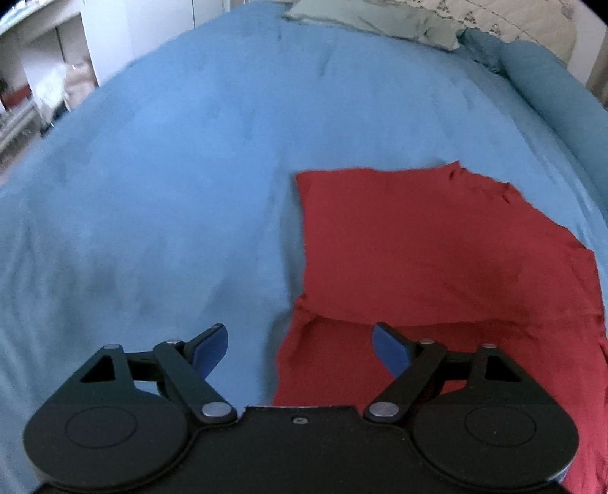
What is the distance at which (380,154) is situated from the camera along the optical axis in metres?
0.32

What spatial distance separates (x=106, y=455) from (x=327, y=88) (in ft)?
1.68

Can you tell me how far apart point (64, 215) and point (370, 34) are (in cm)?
98.9

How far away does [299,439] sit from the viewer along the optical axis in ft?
0.17

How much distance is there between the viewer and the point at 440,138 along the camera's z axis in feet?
1.18

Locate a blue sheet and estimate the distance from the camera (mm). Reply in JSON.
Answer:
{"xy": [171, 171], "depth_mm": 288}

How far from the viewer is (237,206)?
0.27 meters

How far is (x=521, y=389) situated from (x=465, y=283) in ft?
0.64

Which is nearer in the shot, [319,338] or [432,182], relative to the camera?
[319,338]

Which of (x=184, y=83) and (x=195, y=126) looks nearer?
(x=195, y=126)

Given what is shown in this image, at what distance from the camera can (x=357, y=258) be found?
23.7cm

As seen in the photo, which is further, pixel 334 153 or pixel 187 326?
pixel 334 153

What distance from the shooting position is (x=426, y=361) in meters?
0.08

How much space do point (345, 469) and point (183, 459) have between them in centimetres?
3.2

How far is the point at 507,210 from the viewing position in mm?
286

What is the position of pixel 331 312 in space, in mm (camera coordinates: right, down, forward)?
(24, 36, 212)

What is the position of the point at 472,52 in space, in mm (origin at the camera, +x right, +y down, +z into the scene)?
(722, -893, 757)

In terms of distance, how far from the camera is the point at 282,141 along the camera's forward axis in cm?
32.1

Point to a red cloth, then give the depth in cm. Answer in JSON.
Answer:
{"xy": [437, 247], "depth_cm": 24.9}
